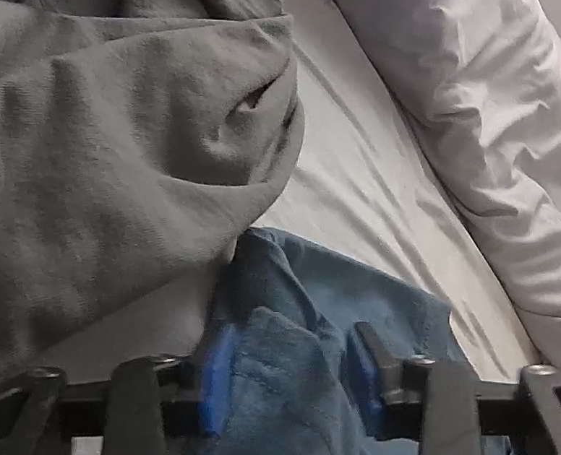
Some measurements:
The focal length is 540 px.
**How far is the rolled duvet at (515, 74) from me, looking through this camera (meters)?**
0.653

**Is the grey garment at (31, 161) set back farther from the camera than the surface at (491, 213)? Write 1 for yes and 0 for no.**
0

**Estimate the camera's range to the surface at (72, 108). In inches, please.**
5.5

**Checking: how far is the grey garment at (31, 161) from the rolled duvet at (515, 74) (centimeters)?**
67.4

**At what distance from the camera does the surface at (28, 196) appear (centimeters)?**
12.2

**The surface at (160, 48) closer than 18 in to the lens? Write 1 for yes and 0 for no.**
1

